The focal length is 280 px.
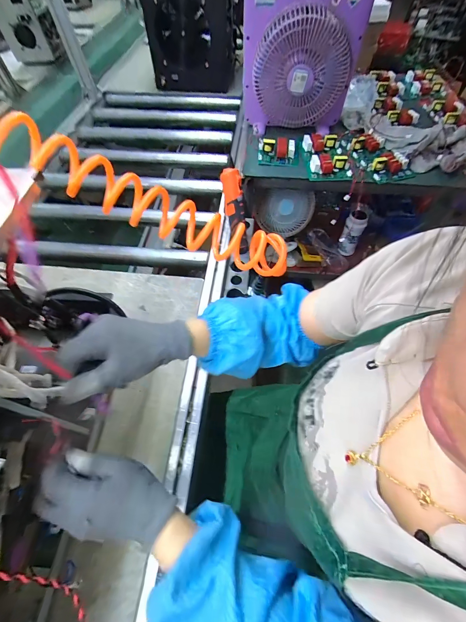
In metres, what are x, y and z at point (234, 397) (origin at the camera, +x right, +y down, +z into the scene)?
(0.003, 0.189, 0.601)

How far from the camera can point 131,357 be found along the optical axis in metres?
0.29

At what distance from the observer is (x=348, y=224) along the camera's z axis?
1.04m

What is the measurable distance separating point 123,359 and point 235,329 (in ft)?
0.43

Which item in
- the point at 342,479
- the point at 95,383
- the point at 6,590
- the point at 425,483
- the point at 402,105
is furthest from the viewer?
the point at 402,105

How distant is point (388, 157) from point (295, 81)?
0.33m

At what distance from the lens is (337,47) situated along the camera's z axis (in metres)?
0.74

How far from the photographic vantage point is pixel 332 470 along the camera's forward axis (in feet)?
0.81

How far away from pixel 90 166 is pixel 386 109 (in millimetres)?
1046

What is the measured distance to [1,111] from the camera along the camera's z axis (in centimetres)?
112.6

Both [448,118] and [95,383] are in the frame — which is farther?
[448,118]

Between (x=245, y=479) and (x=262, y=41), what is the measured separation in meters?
1.02

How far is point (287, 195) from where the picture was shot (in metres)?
0.87

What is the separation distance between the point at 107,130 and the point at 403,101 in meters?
1.06

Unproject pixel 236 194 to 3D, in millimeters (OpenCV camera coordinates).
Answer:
(8, -272, 642)

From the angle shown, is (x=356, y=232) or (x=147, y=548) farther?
(x=356, y=232)

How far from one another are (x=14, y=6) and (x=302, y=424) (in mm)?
1800

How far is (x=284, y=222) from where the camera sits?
3.231 feet

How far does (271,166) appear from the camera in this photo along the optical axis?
0.80 m

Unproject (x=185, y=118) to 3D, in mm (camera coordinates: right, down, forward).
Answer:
(-185, -750, 1071)

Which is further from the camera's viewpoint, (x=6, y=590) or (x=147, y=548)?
(x=6, y=590)

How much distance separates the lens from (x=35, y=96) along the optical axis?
3.816 feet

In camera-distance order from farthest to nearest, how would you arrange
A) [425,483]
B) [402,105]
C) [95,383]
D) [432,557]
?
[402,105]
[95,383]
[425,483]
[432,557]
